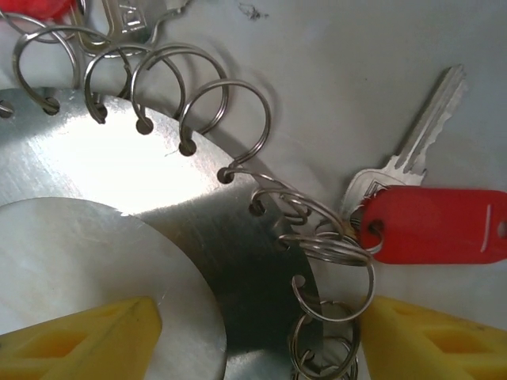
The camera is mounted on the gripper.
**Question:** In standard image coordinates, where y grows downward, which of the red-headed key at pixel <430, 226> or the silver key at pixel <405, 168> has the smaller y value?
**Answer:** the silver key

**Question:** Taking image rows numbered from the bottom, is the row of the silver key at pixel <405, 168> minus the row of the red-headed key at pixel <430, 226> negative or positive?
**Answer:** positive

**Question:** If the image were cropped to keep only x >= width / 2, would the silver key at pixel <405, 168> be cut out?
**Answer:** no

